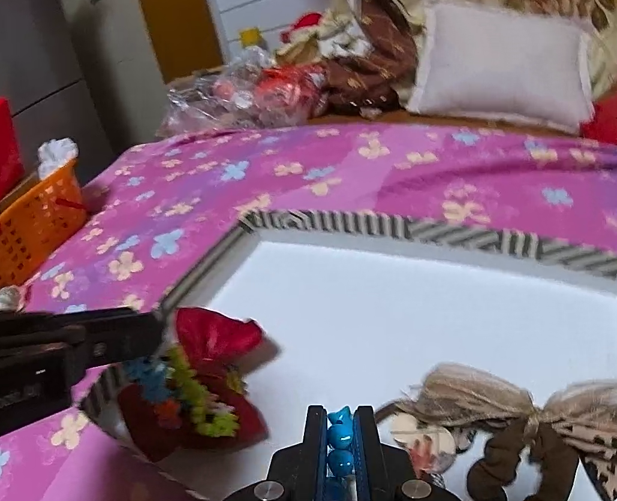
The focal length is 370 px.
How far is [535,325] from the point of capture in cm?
20.7

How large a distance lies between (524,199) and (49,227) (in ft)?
2.269

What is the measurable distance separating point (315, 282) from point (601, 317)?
0.718 ft

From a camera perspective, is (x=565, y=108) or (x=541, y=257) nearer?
(x=541, y=257)

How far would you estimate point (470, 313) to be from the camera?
22.9cm

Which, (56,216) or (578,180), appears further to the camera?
(56,216)

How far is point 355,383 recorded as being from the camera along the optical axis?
0.206 meters

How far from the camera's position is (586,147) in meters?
0.389

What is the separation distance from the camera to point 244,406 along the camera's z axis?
191 millimetres

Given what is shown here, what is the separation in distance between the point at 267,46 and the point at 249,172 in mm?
803

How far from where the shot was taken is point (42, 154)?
0.530 metres

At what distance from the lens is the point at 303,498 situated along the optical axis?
0.070m

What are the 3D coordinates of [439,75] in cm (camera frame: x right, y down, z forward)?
(27.9, -40.9, 73.2)

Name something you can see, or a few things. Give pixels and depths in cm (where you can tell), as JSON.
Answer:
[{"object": "brown scrunchie", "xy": [509, 466], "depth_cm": 12.6}, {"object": "orange basket", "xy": [23, 223], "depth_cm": 47.6}, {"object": "multicoloured bead bracelet", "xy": [184, 397]}, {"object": "red bow hair tie", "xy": [214, 337]}, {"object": "blue bead bracelet", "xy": [342, 438]}]

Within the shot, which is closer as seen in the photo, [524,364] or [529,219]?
[524,364]

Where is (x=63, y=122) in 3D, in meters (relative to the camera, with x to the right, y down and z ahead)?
(-0.915, -0.534, 1.123)

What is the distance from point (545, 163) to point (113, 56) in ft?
5.787

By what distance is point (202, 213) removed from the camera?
1.524 feet
